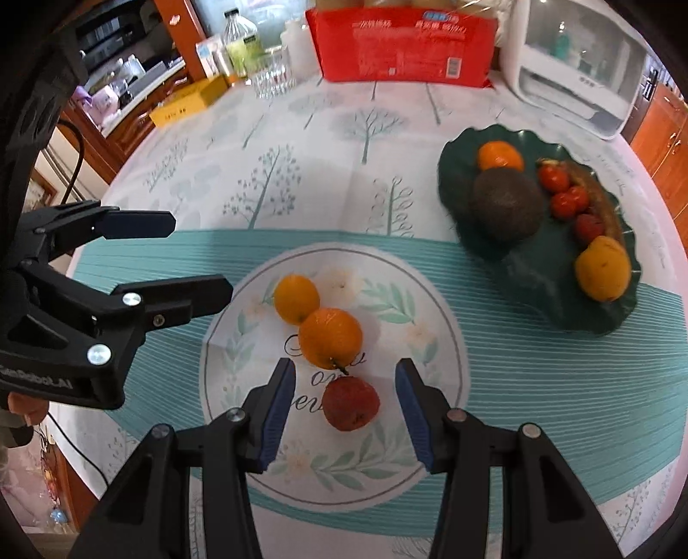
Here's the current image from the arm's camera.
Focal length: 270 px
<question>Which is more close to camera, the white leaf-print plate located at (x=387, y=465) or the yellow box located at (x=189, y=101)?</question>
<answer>The white leaf-print plate</answer>
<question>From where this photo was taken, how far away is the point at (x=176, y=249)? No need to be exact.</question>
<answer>24 centimeters</answer>
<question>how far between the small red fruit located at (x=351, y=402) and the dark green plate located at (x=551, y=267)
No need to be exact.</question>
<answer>19 centimeters</answer>
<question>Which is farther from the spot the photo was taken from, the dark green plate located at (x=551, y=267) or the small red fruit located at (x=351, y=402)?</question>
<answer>The dark green plate</answer>
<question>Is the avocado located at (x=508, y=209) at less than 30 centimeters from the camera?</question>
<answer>Yes</answer>
